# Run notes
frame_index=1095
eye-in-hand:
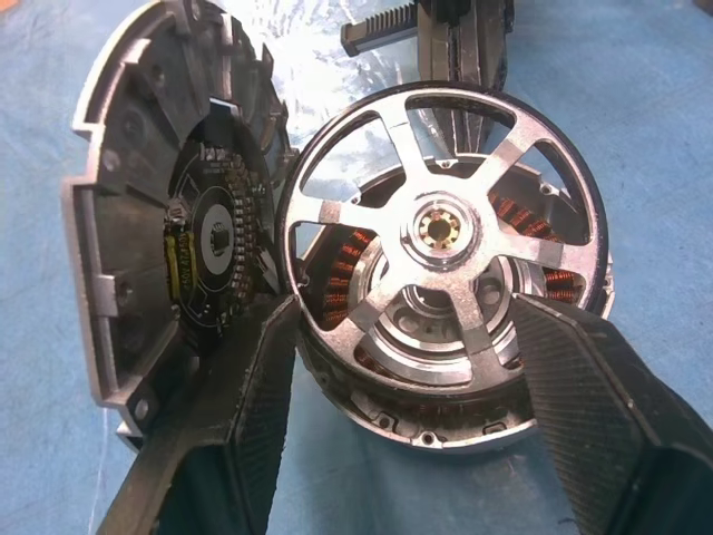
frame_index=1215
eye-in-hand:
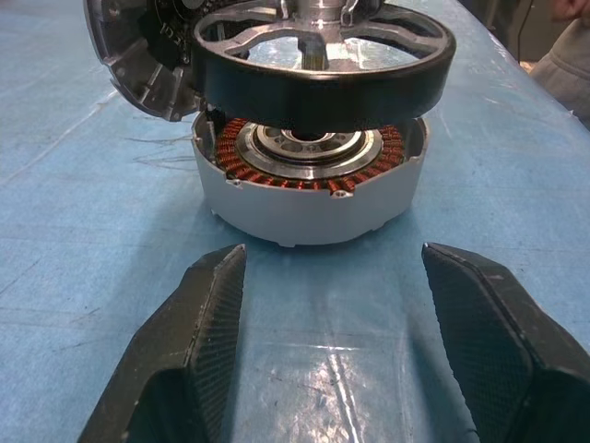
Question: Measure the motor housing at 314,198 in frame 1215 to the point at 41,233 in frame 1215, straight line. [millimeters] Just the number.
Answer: 119

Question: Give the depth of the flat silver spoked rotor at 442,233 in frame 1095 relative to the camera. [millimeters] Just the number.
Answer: 102

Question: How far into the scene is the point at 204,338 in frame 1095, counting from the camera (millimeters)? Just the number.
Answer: 91

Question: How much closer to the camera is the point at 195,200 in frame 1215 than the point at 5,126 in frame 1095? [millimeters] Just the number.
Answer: 150

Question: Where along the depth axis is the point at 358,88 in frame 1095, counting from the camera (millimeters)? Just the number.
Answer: 224

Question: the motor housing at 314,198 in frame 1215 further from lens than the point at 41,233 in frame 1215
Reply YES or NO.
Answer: NO

